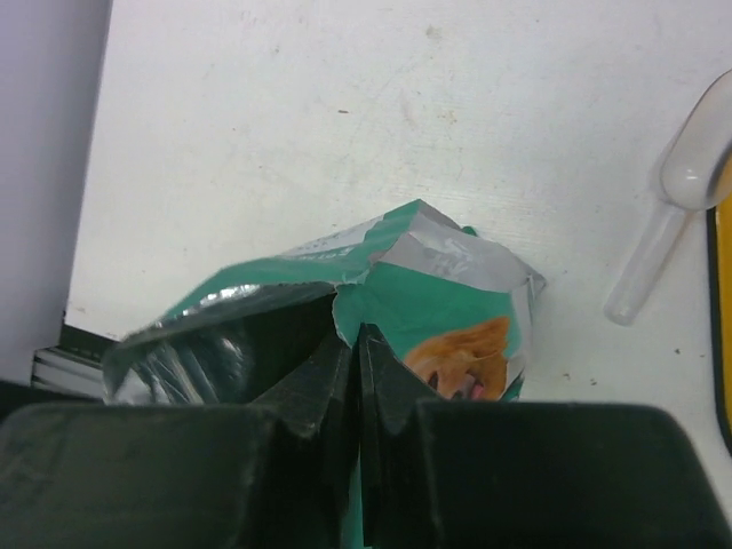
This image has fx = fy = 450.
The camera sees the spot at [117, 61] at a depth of 641 millimeters.
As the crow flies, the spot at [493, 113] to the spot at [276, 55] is 278 millimeters.
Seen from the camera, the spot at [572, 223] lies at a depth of 442 millimeters.
